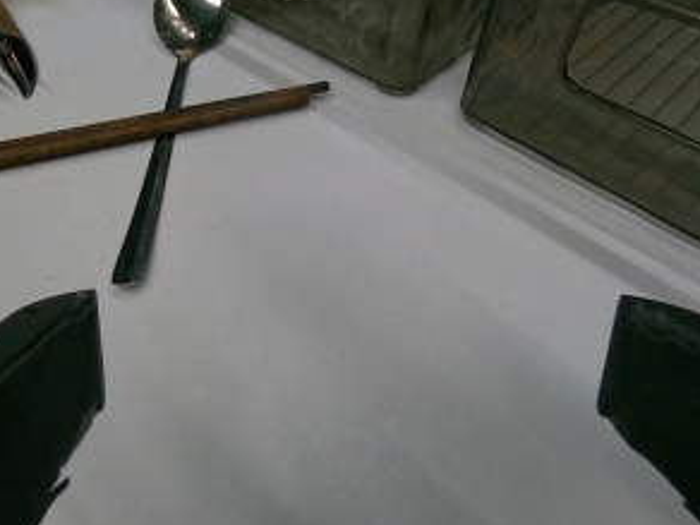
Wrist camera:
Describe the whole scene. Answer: A white surface is seen from between two dark gripper jaws. At the upper left, a brown stick lies across the handle of a metal spoon, with part of a brown and dark object at the edge. Grey see-through containers stand along the top and upper right.
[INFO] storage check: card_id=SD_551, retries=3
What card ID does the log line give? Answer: SD_551
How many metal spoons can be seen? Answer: There is one metal spoon.
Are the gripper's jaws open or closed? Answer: Open, with nothing between them
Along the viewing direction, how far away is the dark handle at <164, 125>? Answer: 20.3cm
